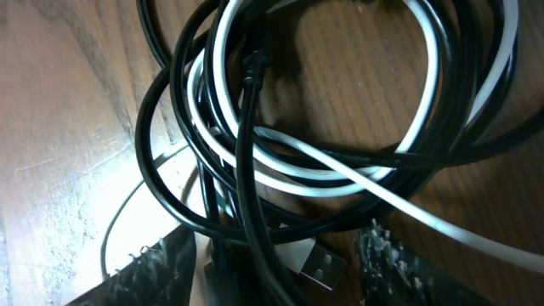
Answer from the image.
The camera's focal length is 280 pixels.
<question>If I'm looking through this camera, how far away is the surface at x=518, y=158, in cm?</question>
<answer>roughly 9.1 centimeters</answer>
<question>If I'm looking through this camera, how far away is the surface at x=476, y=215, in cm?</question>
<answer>roughly 9.3 centimeters</answer>
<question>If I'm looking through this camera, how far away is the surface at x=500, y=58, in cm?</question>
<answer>roughly 8.4 centimeters</answer>
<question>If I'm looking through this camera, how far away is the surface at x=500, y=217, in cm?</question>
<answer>roughly 9.1 centimeters</answer>
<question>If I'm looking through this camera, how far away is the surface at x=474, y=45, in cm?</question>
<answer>roughly 8.6 centimeters</answer>
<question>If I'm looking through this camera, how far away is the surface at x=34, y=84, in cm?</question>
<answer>roughly 12.2 centimeters</answer>
